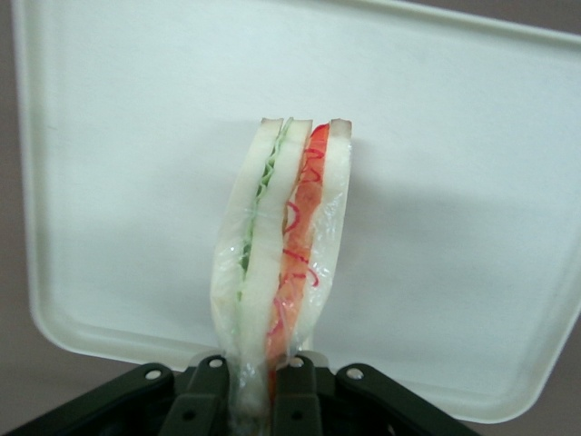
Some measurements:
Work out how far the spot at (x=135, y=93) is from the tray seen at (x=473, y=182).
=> The spot at (x=135, y=93) and the tray seen at (x=473, y=182) are 8.7 inches apart.
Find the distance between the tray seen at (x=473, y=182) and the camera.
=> From the lens, the tray seen at (x=473, y=182) is about 8.9 inches away.
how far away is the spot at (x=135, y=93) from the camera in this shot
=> Seen from the camera, the spot at (x=135, y=93) lies at a depth of 8.6 inches.
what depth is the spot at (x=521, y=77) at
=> Relative to the camera, the spot at (x=521, y=77) sits at a depth of 8.1 inches.
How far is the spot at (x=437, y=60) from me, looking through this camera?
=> In camera coordinates, the spot at (x=437, y=60) has a depth of 8.1 inches.
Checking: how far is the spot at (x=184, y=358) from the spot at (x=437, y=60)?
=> The real-world distance between the spot at (x=184, y=358) and the spot at (x=437, y=60) is approximately 10.7 inches.
